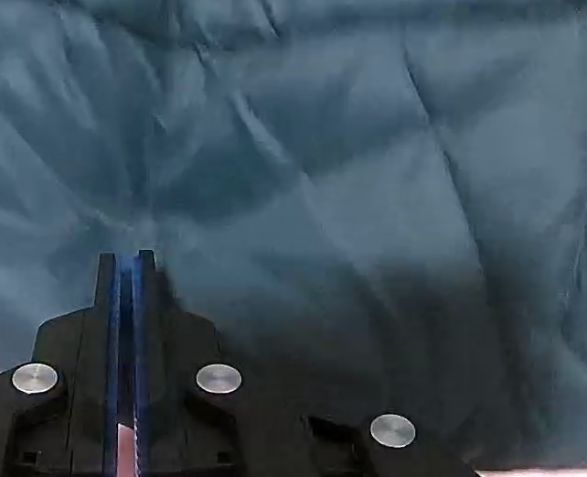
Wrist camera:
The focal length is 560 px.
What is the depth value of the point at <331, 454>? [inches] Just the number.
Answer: 3.1
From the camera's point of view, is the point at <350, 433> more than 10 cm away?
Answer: No
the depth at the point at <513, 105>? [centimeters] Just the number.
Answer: 12.5
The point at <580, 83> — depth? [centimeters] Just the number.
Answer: 12.3
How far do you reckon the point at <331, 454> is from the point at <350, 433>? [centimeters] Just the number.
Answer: 0.4
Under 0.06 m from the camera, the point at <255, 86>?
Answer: No
